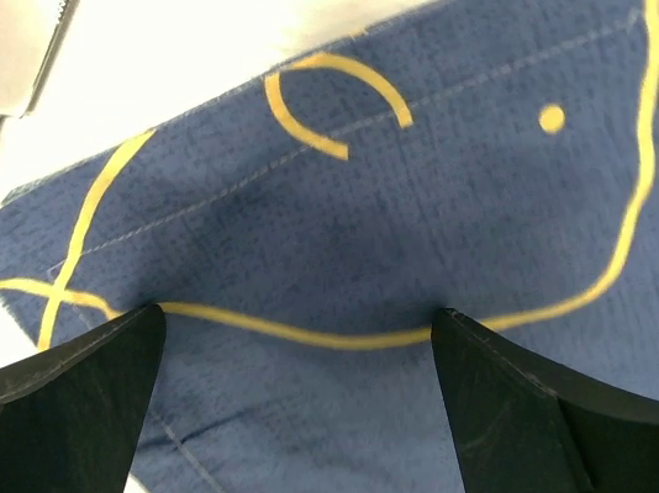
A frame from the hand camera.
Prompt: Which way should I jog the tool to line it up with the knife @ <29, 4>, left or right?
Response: left

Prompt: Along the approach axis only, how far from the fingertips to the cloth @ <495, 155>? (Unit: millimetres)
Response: 24 mm

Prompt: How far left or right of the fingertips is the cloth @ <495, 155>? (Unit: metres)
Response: 0.054 m to the right

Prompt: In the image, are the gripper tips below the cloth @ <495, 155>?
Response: yes

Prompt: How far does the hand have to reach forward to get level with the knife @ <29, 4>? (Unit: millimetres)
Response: 43 mm

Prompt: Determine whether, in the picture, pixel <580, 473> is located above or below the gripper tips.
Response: below

